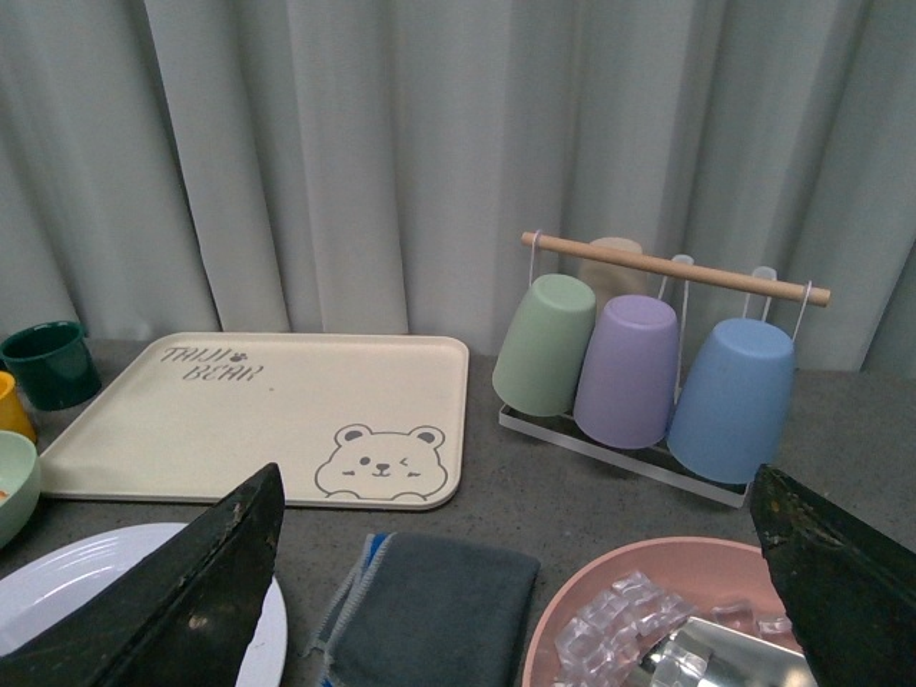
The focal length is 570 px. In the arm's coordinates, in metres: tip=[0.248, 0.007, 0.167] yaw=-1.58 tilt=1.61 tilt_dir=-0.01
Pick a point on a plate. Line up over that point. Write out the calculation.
Plate: pixel (72, 573)
Spot straight below the gripper: below the picture
Error right in the picture: about -0.293 m
Error up in the picture: about 0.206 m
Picture right, in the arm's axes = (cos(yaw), sin(yaw)) = (cos(-1.58), sin(-1.58)) = (-0.009, -1.000)
Picture up, in the arm's axes = (-sin(yaw), cos(yaw)) = (1.000, -0.009)
Move = error right * picture right + error up * picture up = -0.293 * (-0.009, -1.000) + 0.206 * (1.000, -0.009) = (0.209, 0.291) m
Target = tip + move = (0.248, 0.007) + (0.209, 0.291) = (0.457, 0.298) m
Length of the move = sqrt(0.209^2 + 0.291^2) = 0.358 m
Lined up before moving (within 0.02 m)? 0.358 >= 0.02, so no
